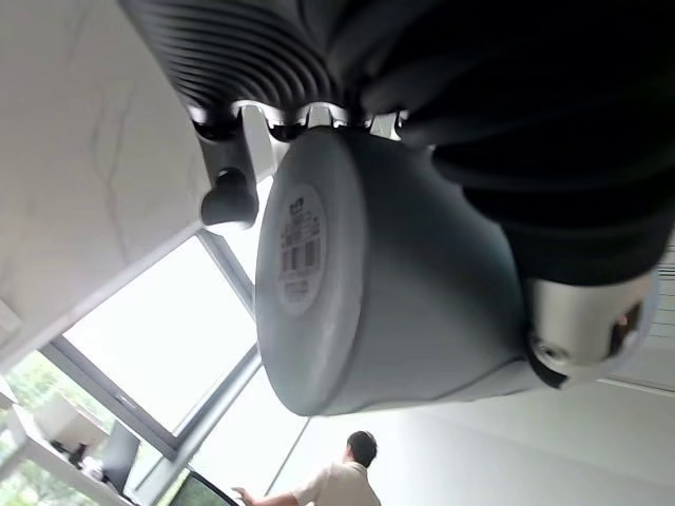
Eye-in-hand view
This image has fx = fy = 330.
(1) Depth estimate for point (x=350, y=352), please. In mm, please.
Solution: 76 millimetres.
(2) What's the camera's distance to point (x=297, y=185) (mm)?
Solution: 99 millimetres.
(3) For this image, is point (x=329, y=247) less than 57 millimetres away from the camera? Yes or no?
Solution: No.
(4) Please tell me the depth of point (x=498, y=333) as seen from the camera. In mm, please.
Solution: 87 millimetres.
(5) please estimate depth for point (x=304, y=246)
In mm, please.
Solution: 95 millimetres.
